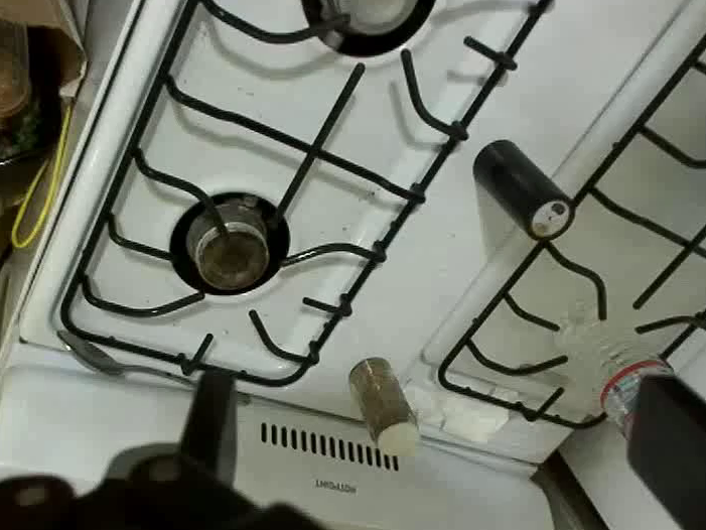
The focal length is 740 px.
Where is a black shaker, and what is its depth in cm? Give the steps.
Location: (517, 183)
Edge pixels: (504, 210), (541, 171)
Size in the image = √((541 − 504)² + (210 − 171)²) = 54 px
Actual size ≈ 4.0 cm
Distance = focal length × actual size ÷ size in the image = 740 × 4.0 ÷ 54 = 54.8 cm
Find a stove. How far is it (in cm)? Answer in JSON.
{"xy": [408, 300], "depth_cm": 65.9}
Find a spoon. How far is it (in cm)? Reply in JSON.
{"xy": [92, 354], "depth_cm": 61.0}
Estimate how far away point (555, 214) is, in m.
0.533
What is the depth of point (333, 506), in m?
0.671
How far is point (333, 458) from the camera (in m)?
0.702
